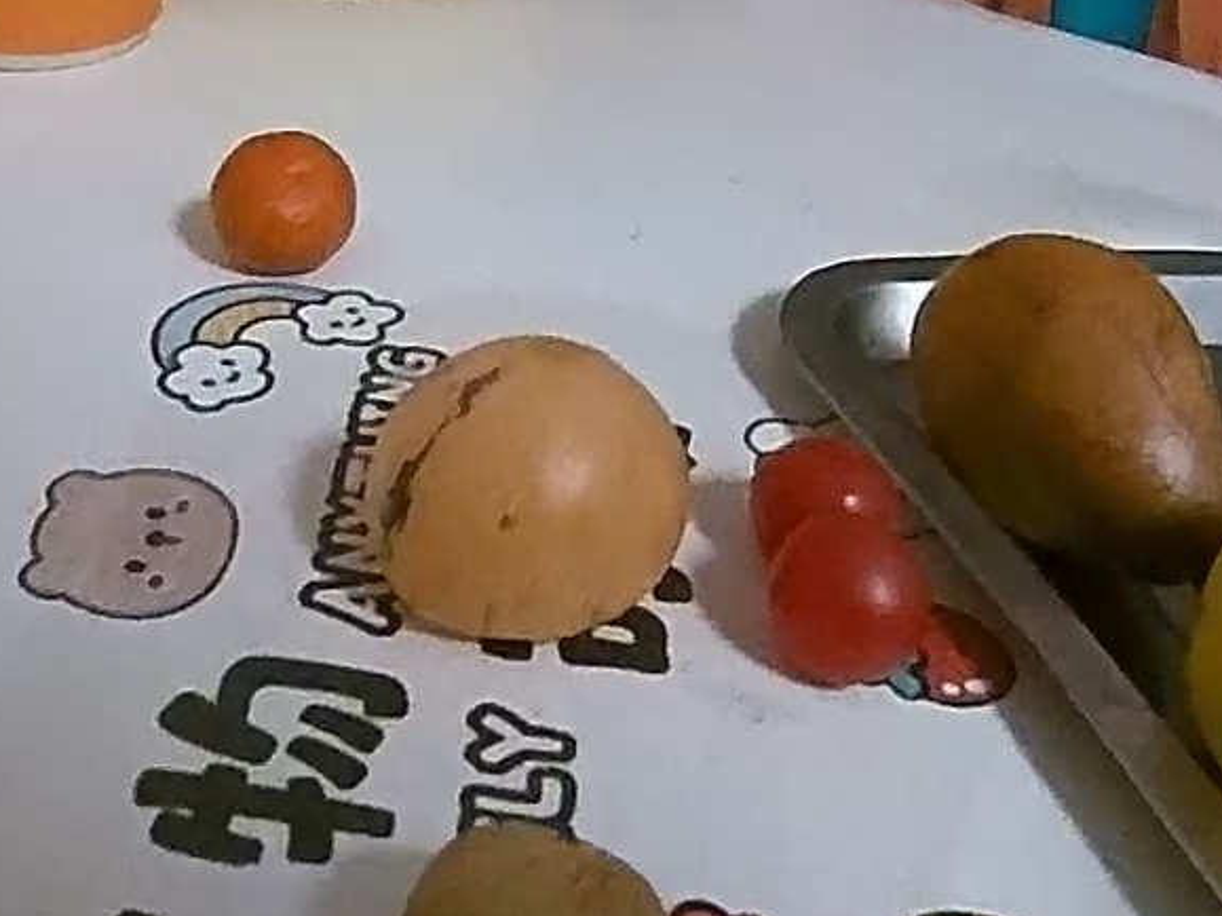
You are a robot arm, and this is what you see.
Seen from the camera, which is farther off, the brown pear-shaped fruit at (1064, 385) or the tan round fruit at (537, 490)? The brown pear-shaped fruit, by depth.
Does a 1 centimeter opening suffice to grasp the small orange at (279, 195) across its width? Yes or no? No.
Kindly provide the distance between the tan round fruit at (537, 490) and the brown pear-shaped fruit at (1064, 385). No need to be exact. ~10 centimeters
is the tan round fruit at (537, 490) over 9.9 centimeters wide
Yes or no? No.
